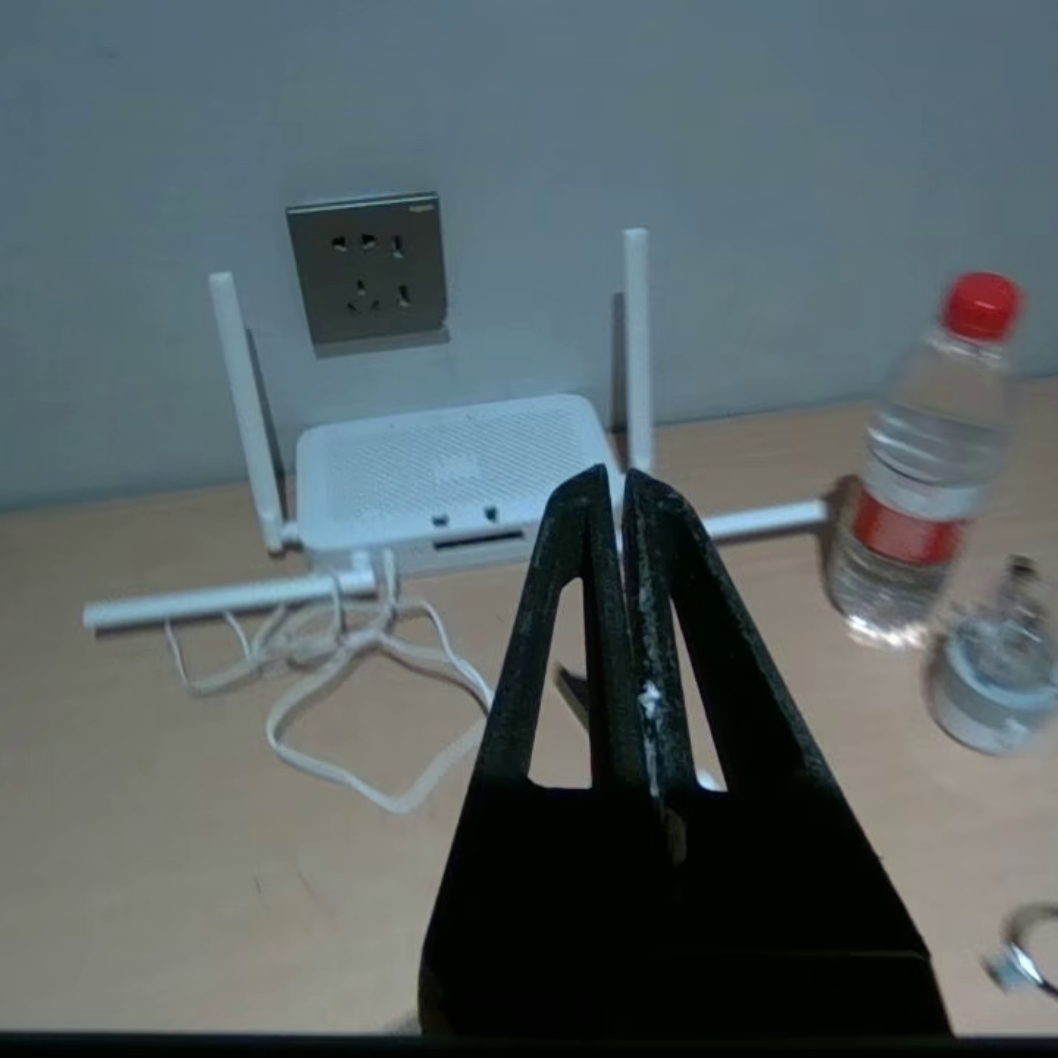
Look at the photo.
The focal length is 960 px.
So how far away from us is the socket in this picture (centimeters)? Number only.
57.1
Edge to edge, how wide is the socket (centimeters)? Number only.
8.8
